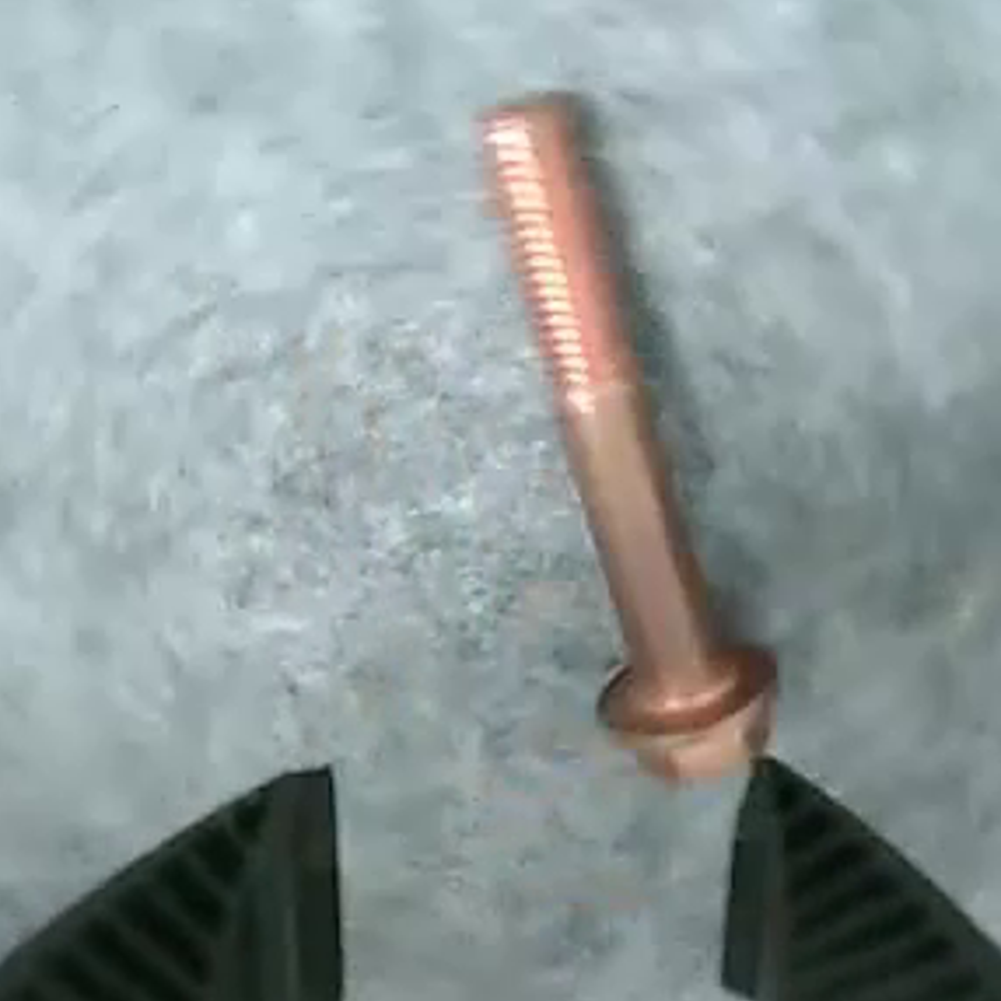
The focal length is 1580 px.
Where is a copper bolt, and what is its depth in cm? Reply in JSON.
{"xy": [687, 708], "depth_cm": 17.7}
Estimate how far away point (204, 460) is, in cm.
17.9
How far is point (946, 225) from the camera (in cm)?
16.0
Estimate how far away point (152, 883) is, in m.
0.114
